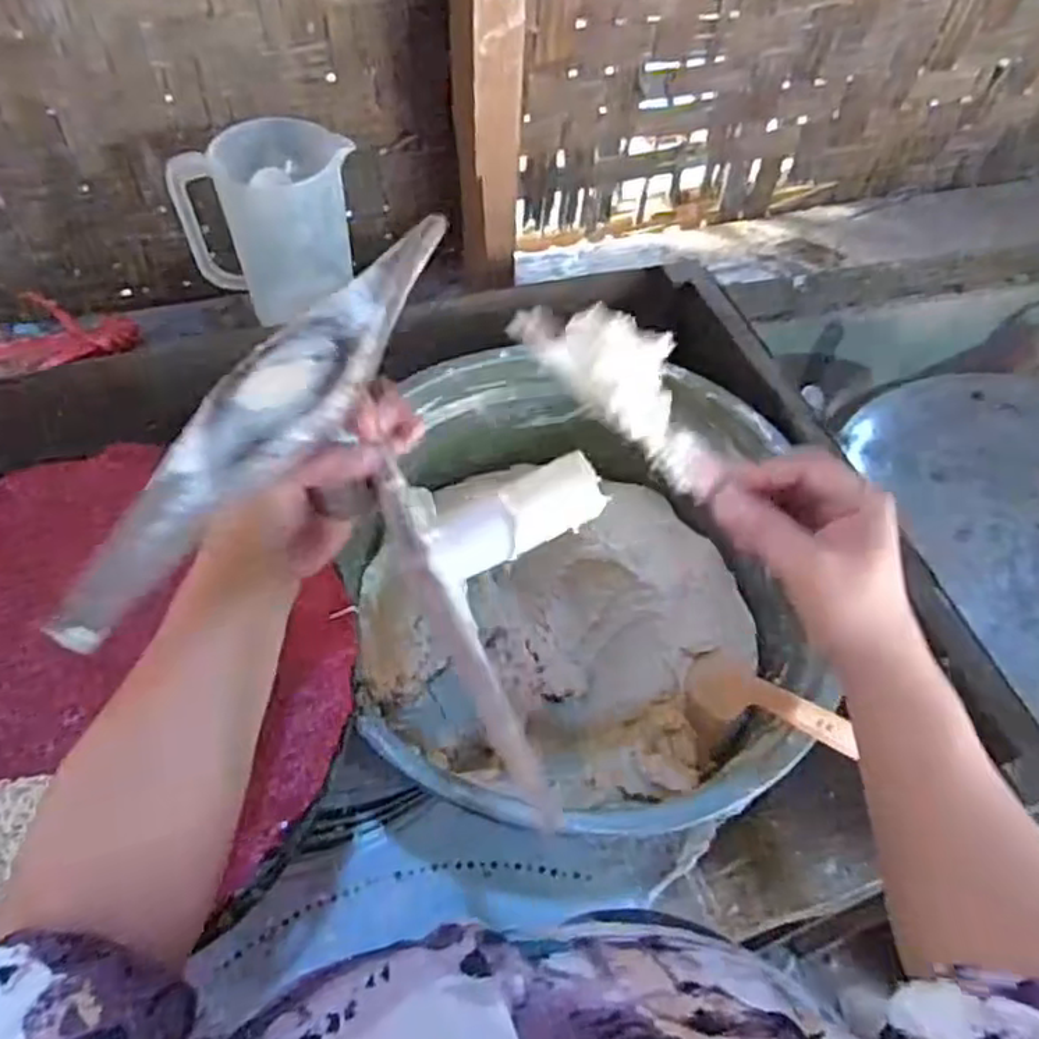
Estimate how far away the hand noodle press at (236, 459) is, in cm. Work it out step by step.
Edge pixels: (428, 216), (551, 824)
Physical size ~ 30.2 cm
Size in pixels = sqrt((551 - 428)**2 + (824 - 216)**2) = 620 px
Focal length ~ 820 px
Distance from the camera = focal length * physical size / size in pixels = 820 * 30.2 / 620 = 39.9 cm
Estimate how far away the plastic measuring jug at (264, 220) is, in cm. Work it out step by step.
Edge pixels: (264, 117), (264, 327)
Physical size ~ 19.4 cm
Size in pixels = 327 - 117 = 210 px
Distance from the camera = focal length * physical size / size in pixels = 820 * 19.4 / 210 = 75.8 cm
